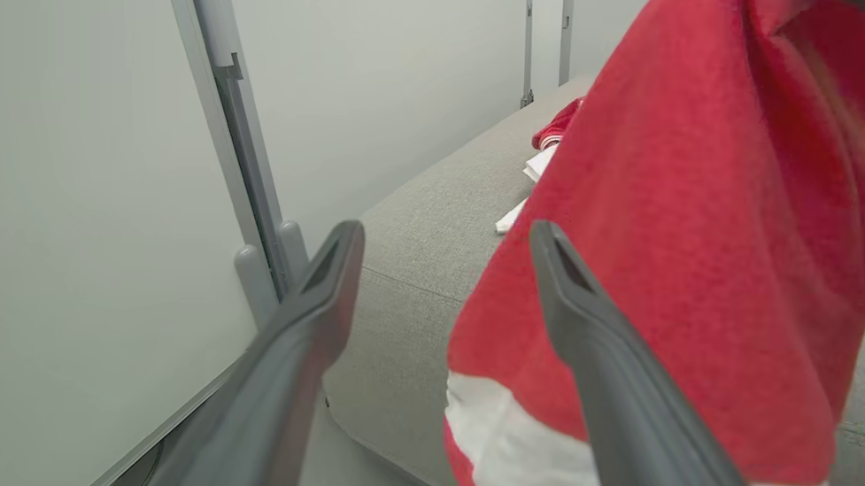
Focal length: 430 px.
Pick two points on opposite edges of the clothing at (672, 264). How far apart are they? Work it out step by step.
True size ≈ 12.9 cm
Edge pixels: (533, 191), (854, 361)
Apparent size = √((854 − 533)² + (361 − 191)²) = 363 px
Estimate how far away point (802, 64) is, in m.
0.13
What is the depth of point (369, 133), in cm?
82.8
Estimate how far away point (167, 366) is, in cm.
55.3
